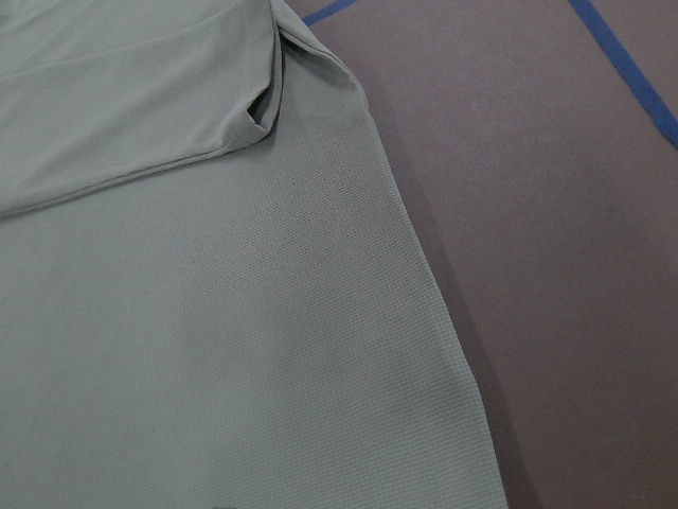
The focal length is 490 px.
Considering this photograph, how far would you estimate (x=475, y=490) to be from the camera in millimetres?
216

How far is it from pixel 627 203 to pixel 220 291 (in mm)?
226

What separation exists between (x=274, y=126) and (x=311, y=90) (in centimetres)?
3.5

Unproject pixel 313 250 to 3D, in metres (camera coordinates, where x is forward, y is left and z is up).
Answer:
(0.287, 0.016, 0.001)

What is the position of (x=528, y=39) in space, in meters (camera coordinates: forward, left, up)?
(0.293, -0.112, 0.127)

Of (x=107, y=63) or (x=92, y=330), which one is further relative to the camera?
(x=107, y=63)

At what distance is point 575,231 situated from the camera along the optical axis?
24.4 centimetres

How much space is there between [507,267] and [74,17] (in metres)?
0.463

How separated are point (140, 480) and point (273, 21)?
31.3 centimetres

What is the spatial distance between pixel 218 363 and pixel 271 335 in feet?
0.116

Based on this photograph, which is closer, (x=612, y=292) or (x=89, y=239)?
(x=612, y=292)

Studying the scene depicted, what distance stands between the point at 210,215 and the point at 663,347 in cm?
26.0

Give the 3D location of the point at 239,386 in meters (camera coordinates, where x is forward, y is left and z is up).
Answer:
(0.271, 0.056, -0.074)

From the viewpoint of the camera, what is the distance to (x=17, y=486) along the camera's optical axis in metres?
0.298

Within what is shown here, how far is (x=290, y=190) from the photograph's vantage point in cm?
30.8

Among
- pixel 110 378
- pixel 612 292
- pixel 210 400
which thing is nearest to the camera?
pixel 612 292

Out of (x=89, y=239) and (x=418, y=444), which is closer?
(x=418, y=444)

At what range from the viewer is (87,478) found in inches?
11.16

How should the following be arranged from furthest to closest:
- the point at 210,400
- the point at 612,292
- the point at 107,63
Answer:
1. the point at 107,63
2. the point at 210,400
3. the point at 612,292

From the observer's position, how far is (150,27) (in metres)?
0.418

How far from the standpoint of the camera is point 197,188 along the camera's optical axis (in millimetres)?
334

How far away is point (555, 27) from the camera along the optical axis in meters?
0.289

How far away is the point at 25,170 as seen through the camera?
400mm
